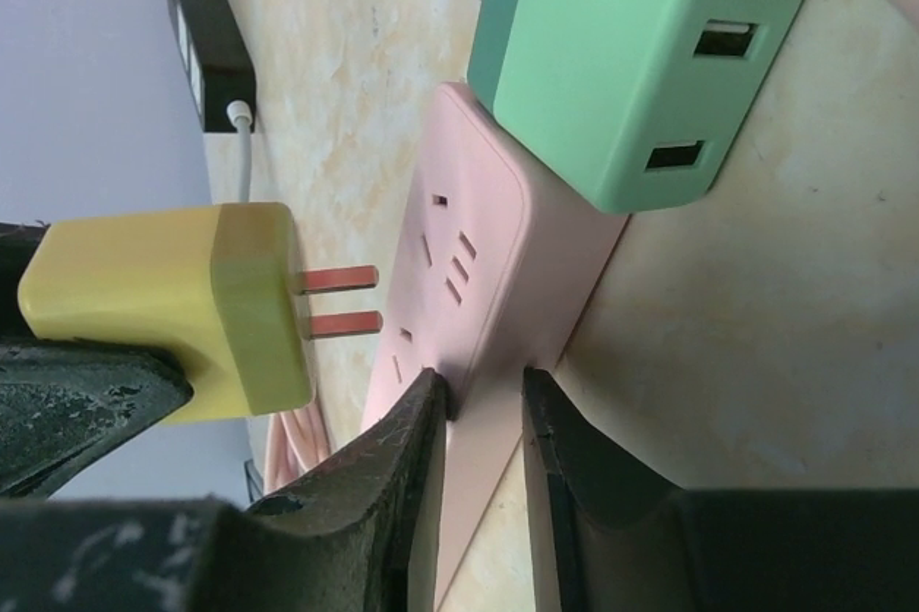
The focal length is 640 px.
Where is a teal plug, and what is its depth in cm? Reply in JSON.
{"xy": [634, 24], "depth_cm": 8.3}
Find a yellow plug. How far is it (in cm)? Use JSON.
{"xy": [182, 280], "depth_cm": 10.8}
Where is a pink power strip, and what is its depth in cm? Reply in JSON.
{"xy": [505, 249], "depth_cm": 11.6}
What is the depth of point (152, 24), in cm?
64.7
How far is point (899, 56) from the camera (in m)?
0.079
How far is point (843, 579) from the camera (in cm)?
3.1
